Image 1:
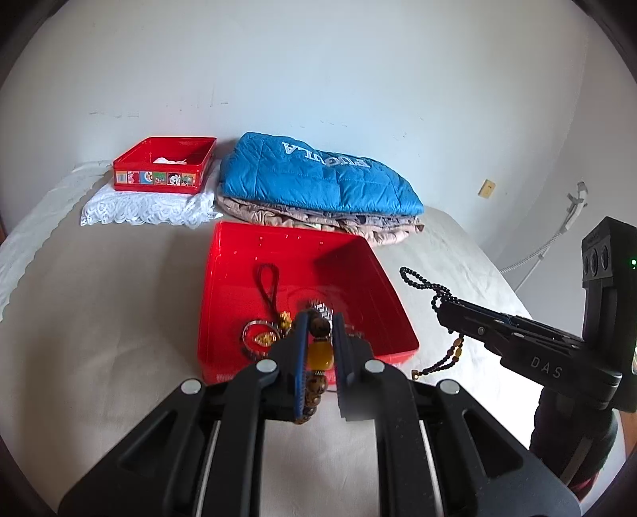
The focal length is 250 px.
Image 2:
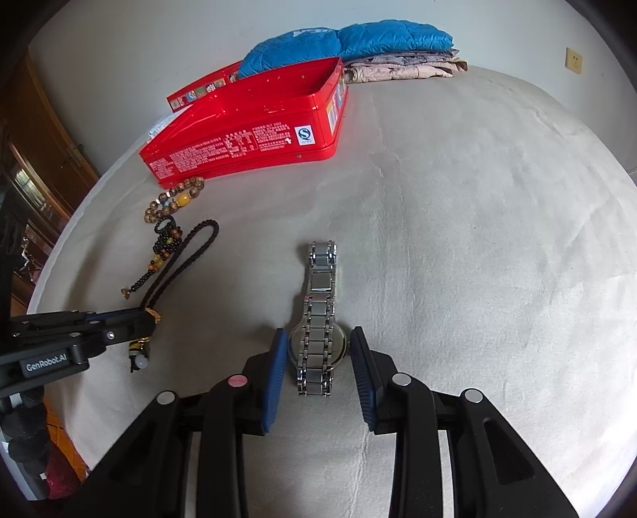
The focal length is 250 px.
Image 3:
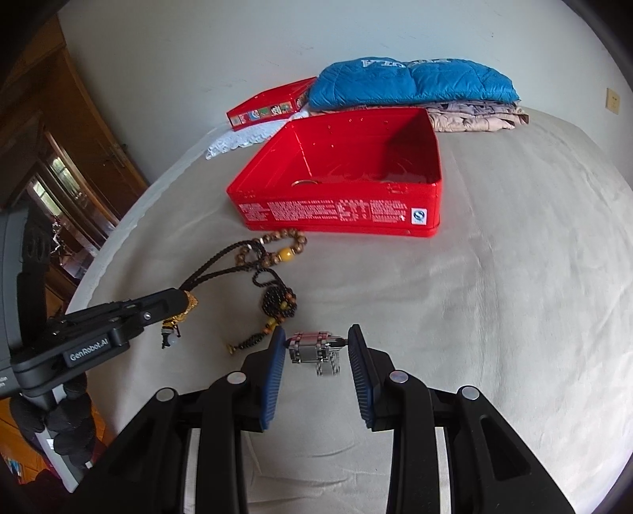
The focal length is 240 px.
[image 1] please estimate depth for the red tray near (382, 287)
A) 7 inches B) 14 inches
B
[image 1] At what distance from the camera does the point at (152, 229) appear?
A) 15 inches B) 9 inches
A
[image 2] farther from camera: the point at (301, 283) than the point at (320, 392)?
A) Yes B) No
A
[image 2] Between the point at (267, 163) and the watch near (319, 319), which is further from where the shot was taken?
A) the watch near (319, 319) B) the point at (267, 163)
B
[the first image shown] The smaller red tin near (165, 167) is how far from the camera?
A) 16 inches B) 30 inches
A
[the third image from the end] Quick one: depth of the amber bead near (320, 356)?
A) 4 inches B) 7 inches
A
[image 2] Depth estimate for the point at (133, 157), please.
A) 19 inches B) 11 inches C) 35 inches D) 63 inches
A
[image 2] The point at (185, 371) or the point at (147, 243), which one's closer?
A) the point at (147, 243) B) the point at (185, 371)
B
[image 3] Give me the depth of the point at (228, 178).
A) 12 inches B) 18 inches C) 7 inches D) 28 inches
B
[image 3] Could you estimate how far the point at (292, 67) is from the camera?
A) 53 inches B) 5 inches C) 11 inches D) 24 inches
D
